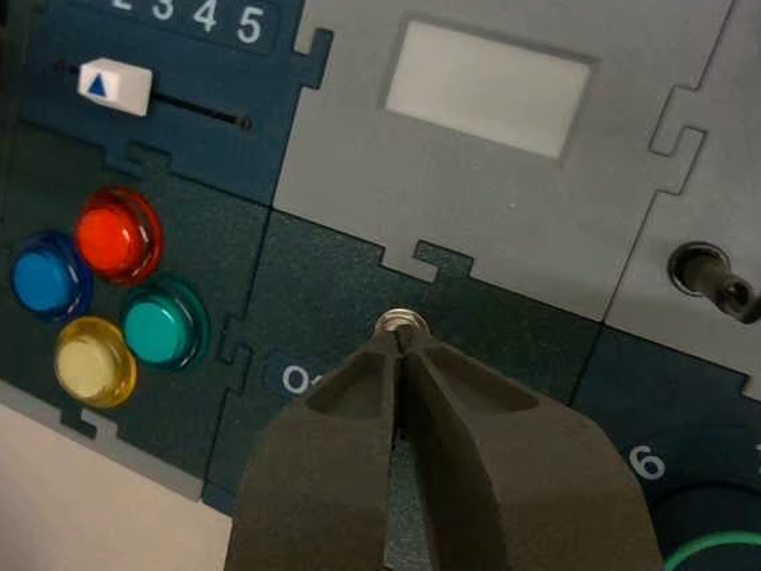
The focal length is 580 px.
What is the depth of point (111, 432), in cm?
21.0
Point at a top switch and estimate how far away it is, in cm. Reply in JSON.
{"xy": [114, 81], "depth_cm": 16.9}
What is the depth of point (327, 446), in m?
0.078
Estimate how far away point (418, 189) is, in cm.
16.3
